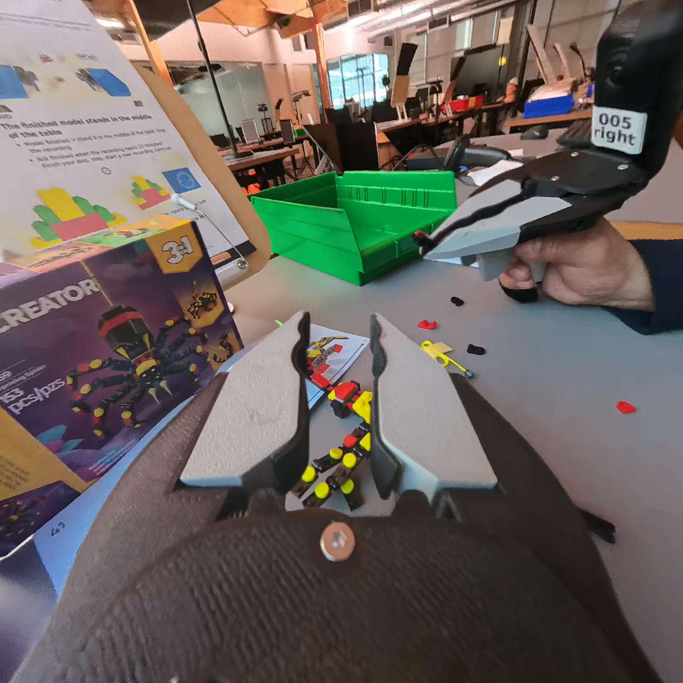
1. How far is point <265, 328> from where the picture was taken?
I'd say 34.3 cm.
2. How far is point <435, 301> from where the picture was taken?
I'd say 34.1 cm.
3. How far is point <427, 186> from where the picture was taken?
I'd say 45.6 cm.
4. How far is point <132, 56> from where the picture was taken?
I'd say 497.4 cm.
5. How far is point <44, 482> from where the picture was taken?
I'd say 17.8 cm.
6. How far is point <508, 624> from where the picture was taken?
I'd say 4.1 cm.
